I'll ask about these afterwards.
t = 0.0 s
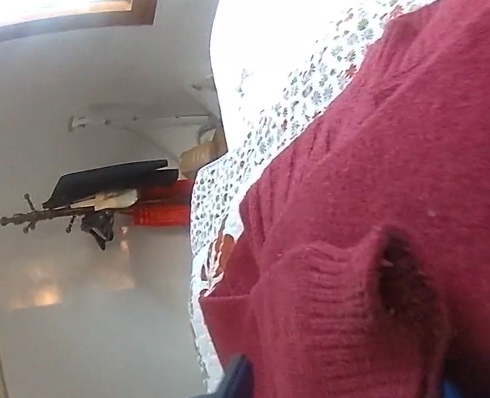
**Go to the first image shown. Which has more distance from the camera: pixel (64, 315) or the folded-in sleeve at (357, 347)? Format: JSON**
{"result": "pixel (64, 315)"}

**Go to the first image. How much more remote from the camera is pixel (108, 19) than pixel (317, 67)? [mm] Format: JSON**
{"result_mm": 1640}

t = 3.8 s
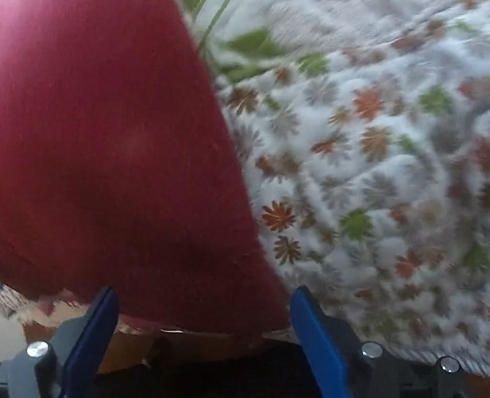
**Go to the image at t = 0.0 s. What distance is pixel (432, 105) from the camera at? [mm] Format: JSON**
{"result_mm": 114}

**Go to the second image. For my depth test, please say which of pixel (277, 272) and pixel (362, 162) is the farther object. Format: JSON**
{"result": "pixel (277, 272)"}

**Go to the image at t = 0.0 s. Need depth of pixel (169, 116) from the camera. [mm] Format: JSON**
{"result_mm": 2843}

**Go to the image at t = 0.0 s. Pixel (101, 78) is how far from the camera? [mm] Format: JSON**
{"result_mm": 2366}

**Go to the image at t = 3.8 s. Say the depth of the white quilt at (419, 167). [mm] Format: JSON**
{"result_mm": 102}

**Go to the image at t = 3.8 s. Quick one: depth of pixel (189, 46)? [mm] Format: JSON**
{"result_mm": 117}

